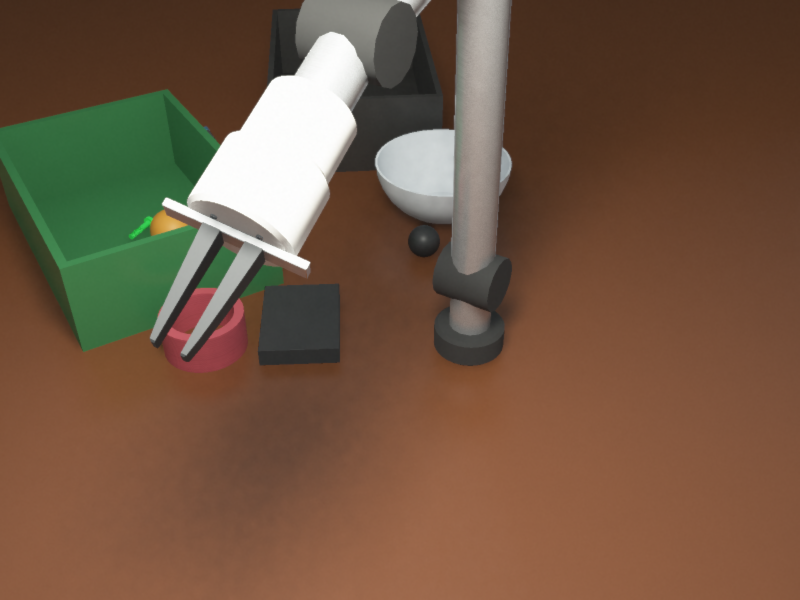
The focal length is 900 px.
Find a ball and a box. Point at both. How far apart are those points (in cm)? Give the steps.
Ball: pixel (424, 241), depth: about 118.5 cm
Box: pixel (300, 325), depth: about 106.4 cm
Offset in the image plane: about 18.4 cm
Depth offset = 118.5 - 106.4 = 12.1 cm
Distance = sqrt(offset in the image plane^2 + depth offset^2) = sqrt(18.4^2 + 12.1^2) = 22.0 cm
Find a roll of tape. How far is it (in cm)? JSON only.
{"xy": [219, 343], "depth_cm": 101.6}
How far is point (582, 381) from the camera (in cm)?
102.1
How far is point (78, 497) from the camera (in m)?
0.889
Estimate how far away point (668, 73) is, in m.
1.685
